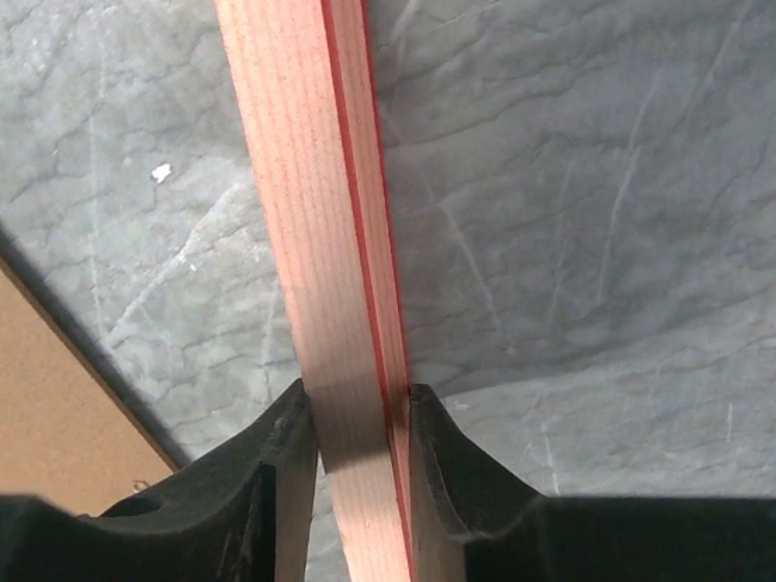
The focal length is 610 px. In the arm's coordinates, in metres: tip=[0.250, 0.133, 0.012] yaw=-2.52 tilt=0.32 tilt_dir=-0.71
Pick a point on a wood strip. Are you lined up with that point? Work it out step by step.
Wood strip: at (290, 21)
Going straight down, the gripper lands at: (362, 391)
Gap right in the image ≈ -0.007 m
Gap up in the image ≈ 0.084 m
Image right, in the arm's axes = (cos(yaw), sin(yaw)) = (cos(-2.52), sin(-2.52)) = (-0.813, -0.582)
Image up, in the arm's axes = (-sin(yaw), cos(yaw)) = (0.582, -0.813)
Move = gap right * image right + gap up * image up = -0.007 * (-0.813, -0.582) + 0.084 * (0.582, -0.813) = (0.055, -0.064) m
New position = tip + move = (0.250, 0.133) + (0.055, -0.064) = (0.305, 0.069) m
Distance to move = sqrt(0.055^2 + (-0.064)^2) = 0.084 m
Lined up (within 0.02 m)? 0.084 >= 0.02, so no
